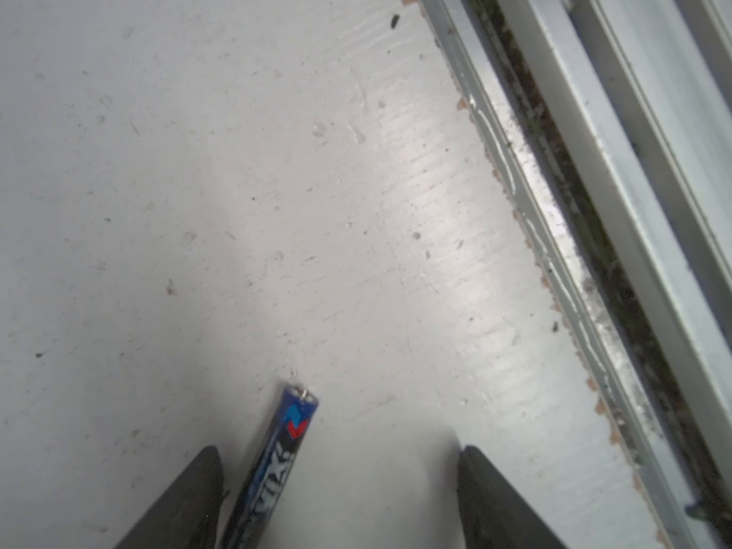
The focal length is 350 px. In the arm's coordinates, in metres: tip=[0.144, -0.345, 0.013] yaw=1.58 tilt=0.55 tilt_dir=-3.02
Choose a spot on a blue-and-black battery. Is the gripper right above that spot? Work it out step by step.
Blue-and-black battery: at (259, 495)
Where the gripper would land: (334, 463)
Offset right in the image ~ -0.020 m
Offset up in the image ~ -0.007 m
Image right, in the arm's axes = (cos(yaw), sin(yaw)) = (cos(1.58), sin(1.58)) = (-0.009, 1.000)
Image up, in the arm's axes = (-sin(yaw), cos(yaw)) = (-1.000, -0.009)
Move = offset right * image right + offset up * image up = -0.020 * (-0.009, 1.000) + (-0.007) * (-1.000, -0.009) = (0.007, -0.020) m
New position = tip + move = (0.144, -0.345) + (0.007, -0.020) = (0.151, -0.365) m
Distance to move = sqrt(0.007**2 + (-0.020)**2) = 0.021 m
Lined up (within 0.02 m)? 0.021 >= 0.02, so no
